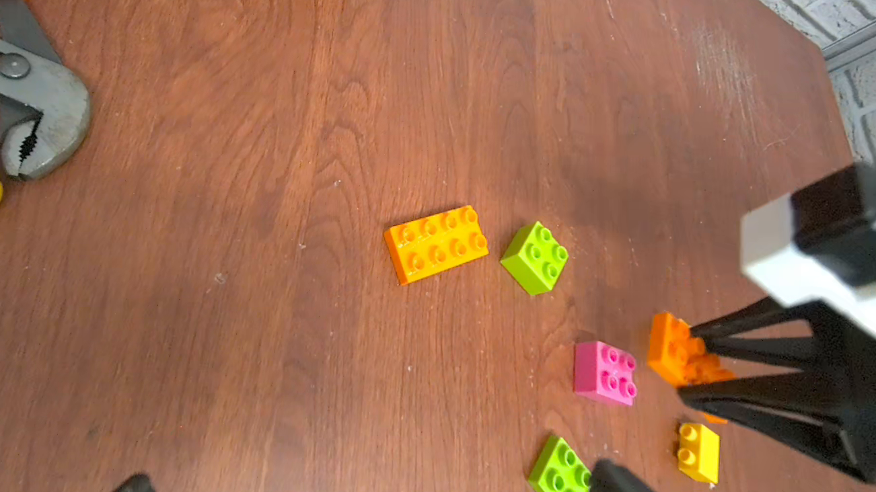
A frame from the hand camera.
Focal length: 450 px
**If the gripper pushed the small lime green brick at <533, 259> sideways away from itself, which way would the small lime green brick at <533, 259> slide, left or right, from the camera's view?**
right

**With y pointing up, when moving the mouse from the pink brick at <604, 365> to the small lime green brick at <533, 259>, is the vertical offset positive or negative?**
positive

